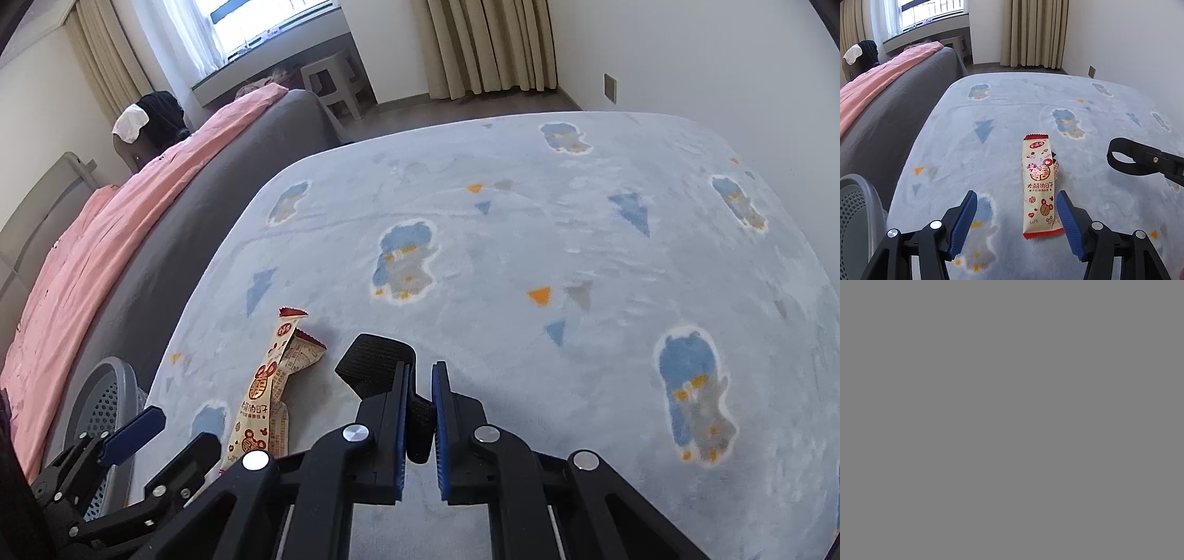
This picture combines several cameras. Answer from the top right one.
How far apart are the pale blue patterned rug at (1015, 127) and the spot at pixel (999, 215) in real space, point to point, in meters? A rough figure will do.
0.14
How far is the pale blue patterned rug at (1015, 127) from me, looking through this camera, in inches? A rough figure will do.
10
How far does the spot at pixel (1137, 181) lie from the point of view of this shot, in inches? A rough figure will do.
7
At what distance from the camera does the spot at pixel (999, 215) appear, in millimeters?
152
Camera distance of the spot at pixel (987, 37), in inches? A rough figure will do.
60
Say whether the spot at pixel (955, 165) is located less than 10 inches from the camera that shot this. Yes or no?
yes
